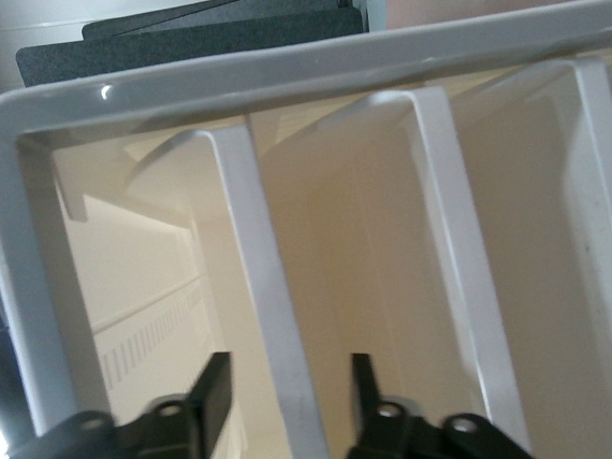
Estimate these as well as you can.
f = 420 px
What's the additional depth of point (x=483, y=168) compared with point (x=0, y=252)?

0.075 m

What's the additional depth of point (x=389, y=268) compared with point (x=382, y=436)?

0.094 m

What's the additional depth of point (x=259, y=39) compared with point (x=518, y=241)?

2.102 m

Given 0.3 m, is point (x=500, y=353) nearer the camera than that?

Yep

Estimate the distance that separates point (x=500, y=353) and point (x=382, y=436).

0.056 m

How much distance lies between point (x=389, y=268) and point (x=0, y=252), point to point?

0.150 m

